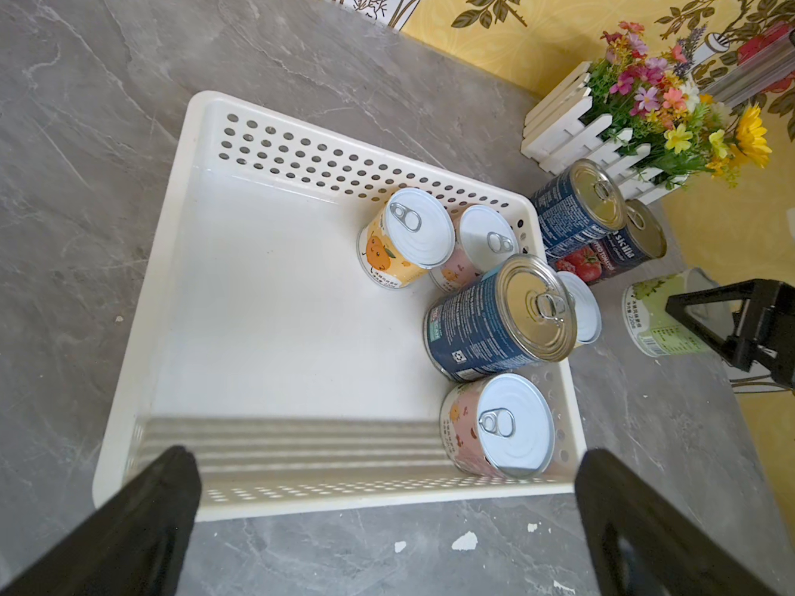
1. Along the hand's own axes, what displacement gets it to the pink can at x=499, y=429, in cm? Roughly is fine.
right 10 centimetres, down 18 centimetres, forward 16 centimetres
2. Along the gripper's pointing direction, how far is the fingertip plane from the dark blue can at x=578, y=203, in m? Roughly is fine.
0.34 metres
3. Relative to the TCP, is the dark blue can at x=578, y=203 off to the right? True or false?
true
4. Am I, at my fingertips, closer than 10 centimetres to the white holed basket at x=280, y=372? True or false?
false
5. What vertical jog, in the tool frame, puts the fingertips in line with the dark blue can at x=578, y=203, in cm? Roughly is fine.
down 7 centimetres
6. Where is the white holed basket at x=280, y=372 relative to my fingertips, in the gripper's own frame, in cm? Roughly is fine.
left 8 centimetres, down 14 centimetres, forward 18 centimetres
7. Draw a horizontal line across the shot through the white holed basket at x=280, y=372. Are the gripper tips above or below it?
below
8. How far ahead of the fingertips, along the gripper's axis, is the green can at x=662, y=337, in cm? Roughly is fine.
25 centimetres
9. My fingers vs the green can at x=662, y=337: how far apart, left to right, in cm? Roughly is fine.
right 28 centimetres
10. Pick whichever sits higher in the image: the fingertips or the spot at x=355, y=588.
the fingertips
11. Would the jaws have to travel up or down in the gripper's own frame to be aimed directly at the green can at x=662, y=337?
down
